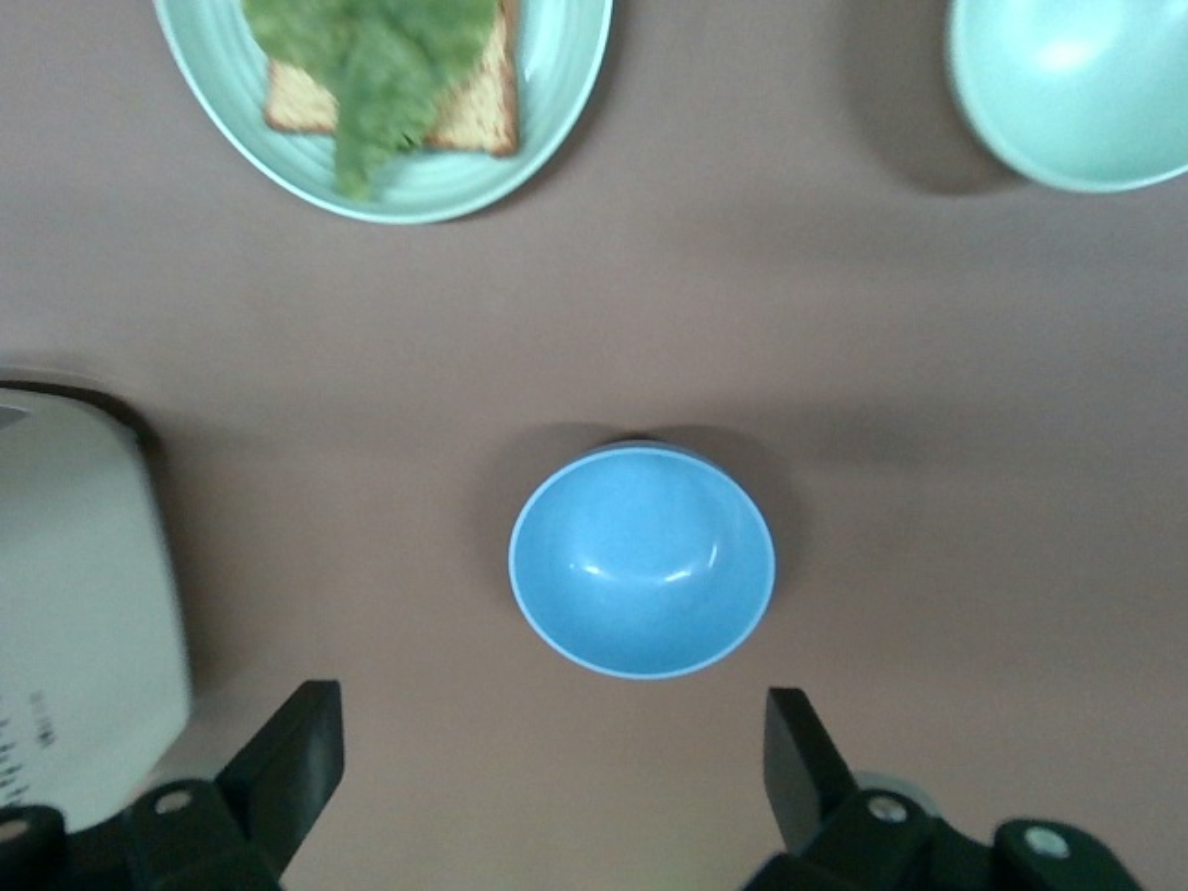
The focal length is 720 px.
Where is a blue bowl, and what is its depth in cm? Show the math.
Position in the image: (641, 555)
Edges: (554, 476), (729, 650)
Size in pixels = sqrt((729 - 554)**2 + (650 - 476)**2) = 247 px
True size ~ 13.2 cm
Distance from the camera = focal length * true size / size in pixels = 720 * 13.2 / 247 = 38.5 cm
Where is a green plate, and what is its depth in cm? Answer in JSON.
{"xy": [427, 186], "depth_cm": 34.5}
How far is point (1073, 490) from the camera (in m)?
0.388
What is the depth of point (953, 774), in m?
0.466
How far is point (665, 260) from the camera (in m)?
0.361
